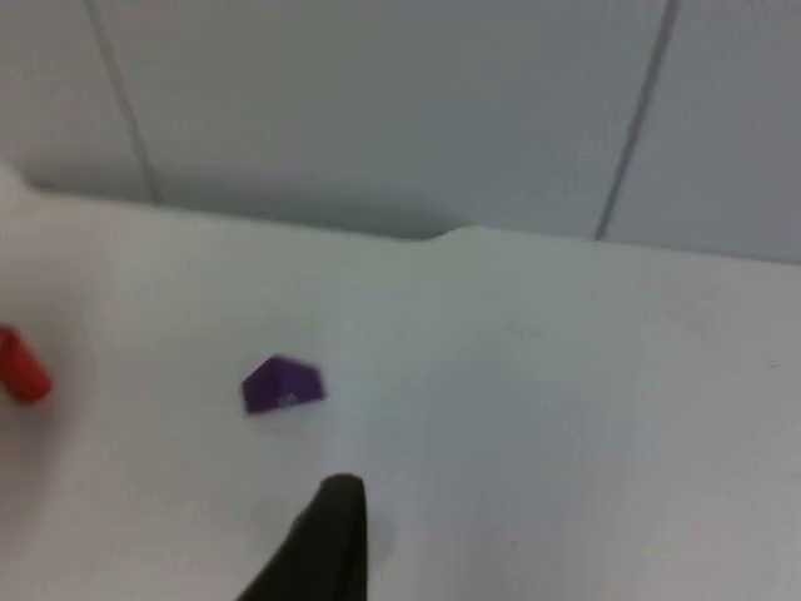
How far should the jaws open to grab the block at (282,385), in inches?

1.6 inches

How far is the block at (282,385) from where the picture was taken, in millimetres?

549 millimetres

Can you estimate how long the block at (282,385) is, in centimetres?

6.0 centimetres

